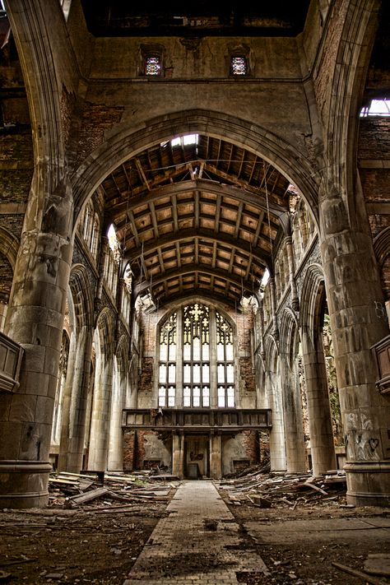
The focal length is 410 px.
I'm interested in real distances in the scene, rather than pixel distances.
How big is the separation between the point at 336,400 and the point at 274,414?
361 cm

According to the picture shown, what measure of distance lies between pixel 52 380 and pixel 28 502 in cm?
241

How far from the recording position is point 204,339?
27.4 m

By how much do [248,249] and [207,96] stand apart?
9.58m

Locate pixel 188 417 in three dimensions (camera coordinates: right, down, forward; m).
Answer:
(-0.39, 6.94, 22.61)

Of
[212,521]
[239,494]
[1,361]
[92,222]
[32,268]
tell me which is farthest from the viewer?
[92,222]

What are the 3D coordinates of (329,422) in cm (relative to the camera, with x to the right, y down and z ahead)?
(437, 422, 1321)

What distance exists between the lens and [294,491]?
10.3 metres

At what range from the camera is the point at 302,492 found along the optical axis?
10117 millimetres

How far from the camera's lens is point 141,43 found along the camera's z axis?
13.6 meters

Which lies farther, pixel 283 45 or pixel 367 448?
pixel 283 45

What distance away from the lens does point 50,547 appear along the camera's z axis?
13.6 ft

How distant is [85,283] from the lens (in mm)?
14547

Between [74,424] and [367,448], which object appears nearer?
[367,448]

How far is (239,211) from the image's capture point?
755 inches

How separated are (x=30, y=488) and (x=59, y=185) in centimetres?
723

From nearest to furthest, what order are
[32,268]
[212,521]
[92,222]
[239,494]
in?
[212,521]
[32,268]
[239,494]
[92,222]

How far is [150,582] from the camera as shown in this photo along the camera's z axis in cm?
290

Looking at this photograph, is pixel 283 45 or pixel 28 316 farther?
pixel 283 45

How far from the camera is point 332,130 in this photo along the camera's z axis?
11039 millimetres

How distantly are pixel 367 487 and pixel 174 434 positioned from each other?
15.6 metres

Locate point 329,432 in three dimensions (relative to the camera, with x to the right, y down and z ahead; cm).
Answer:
(433, 450, 1310)

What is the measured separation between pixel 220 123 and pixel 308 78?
316 centimetres
